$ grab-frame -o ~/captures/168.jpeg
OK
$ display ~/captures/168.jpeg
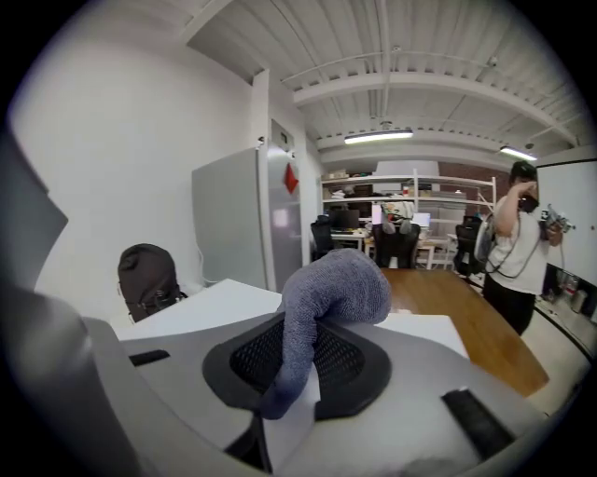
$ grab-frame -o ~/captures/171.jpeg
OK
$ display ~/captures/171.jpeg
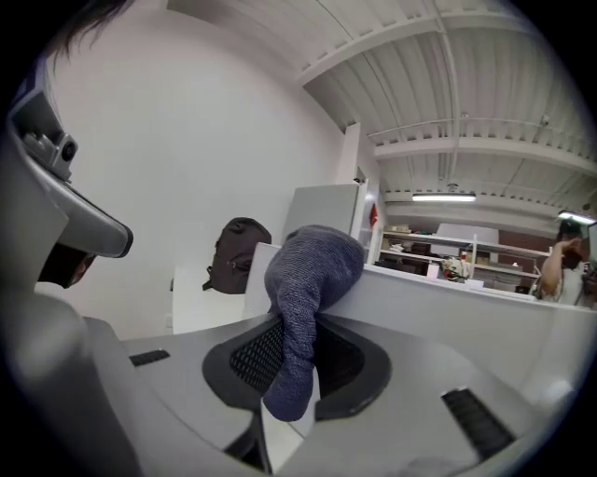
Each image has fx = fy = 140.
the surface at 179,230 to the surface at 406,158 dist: 311.1 centimeters.
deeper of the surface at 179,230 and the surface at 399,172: The surface at 399,172.
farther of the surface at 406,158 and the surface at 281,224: The surface at 406,158.
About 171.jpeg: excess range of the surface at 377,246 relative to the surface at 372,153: 102.7 centimeters.
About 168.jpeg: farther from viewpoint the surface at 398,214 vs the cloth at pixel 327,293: The surface at 398,214.
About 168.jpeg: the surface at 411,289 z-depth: 67.7 centimeters.
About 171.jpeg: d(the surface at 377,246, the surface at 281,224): 256.5 centimeters.
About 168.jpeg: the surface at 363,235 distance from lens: 234.7 centimeters.
